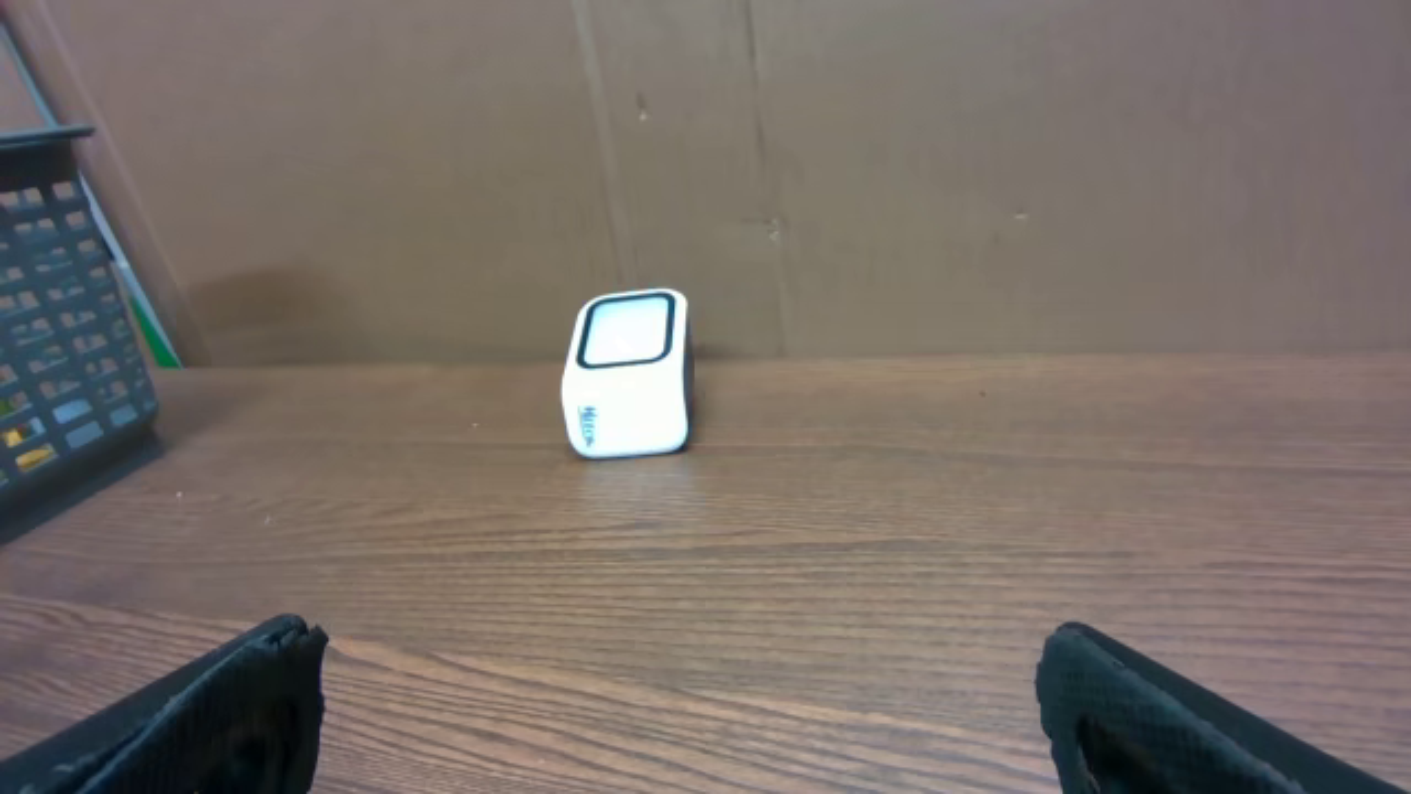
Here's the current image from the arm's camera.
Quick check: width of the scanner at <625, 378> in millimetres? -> about 93 mm
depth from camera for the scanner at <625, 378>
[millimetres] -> about 508 mm
